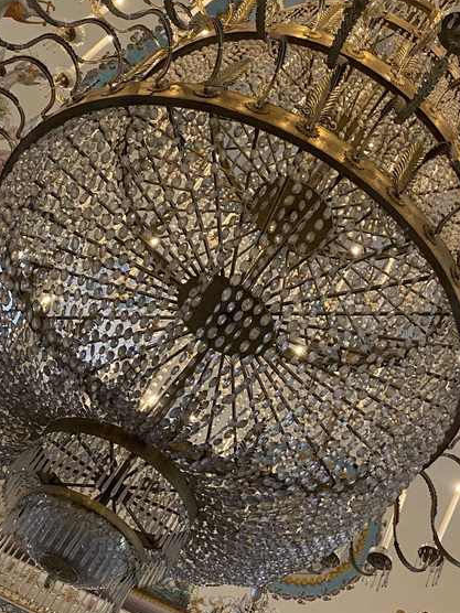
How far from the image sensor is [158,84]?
7.48ft

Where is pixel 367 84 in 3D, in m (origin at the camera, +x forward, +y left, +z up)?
(2.79, -0.44, 0.71)

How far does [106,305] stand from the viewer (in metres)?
2.34

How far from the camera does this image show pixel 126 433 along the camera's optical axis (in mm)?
2390

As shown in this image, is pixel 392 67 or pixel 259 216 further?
pixel 392 67

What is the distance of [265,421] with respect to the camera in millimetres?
2363

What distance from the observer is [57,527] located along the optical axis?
2374mm

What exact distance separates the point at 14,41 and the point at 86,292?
3.22 m

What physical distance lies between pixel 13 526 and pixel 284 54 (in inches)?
58.8

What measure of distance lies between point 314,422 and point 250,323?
0.32m

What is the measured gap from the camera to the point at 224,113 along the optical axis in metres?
2.19

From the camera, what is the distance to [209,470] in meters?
2.36

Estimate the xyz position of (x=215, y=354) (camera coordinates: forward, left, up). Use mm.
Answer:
(2424, 39, -134)

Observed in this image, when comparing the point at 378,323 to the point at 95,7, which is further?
the point at 95,7

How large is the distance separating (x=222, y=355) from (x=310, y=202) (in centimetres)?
48

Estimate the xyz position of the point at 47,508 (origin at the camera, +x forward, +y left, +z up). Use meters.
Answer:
(2.39, 0.49, -0.55)

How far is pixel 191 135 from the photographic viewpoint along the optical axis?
238 cm

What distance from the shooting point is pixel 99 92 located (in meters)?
2.37

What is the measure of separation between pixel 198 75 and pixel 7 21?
245 centimetres

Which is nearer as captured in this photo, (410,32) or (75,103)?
(75,103)

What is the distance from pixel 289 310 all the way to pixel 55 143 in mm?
789
